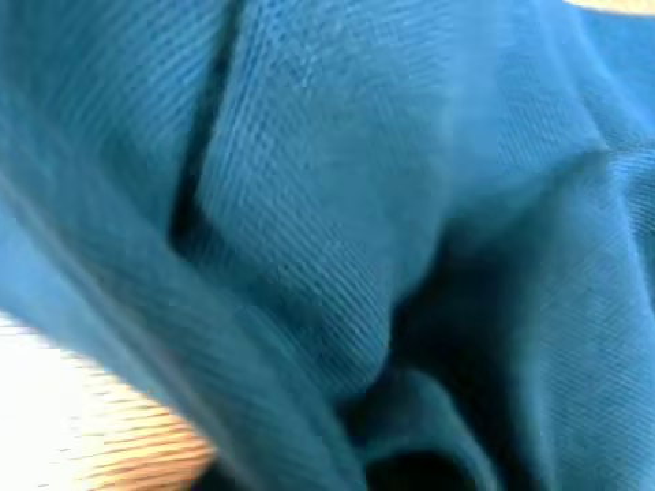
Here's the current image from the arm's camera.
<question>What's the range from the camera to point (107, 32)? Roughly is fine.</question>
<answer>Point (107, 32) sits about 6 cm away.</answer>
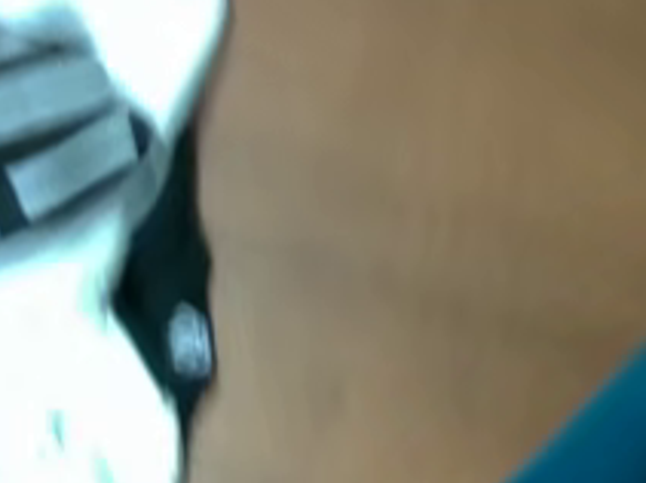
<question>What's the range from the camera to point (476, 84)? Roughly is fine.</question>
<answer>Point (476, 84) sits about 41 cm away.</answer>
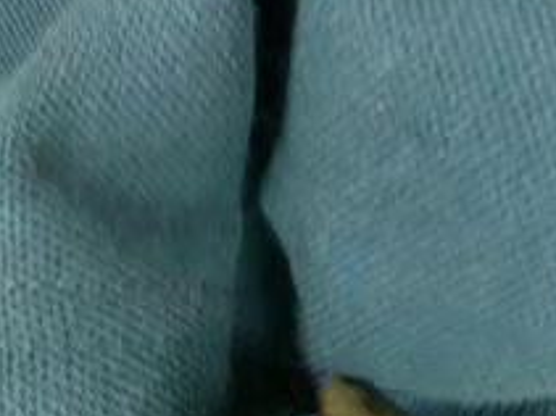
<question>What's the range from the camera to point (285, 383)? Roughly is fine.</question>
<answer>Point (285, 383) sits about 12 cm away.</answer>
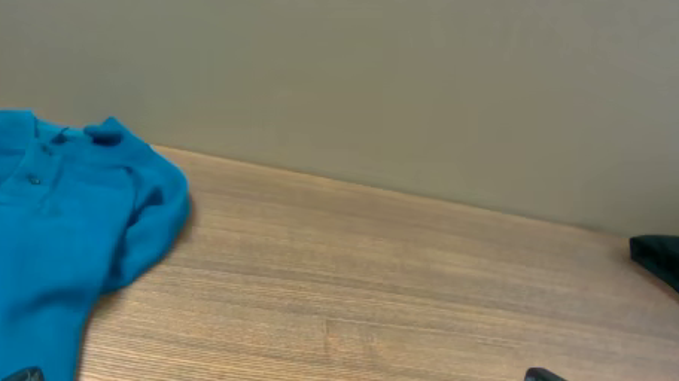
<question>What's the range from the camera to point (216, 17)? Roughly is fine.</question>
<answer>Point (216, 17) sits about 52 cm away.</answer>
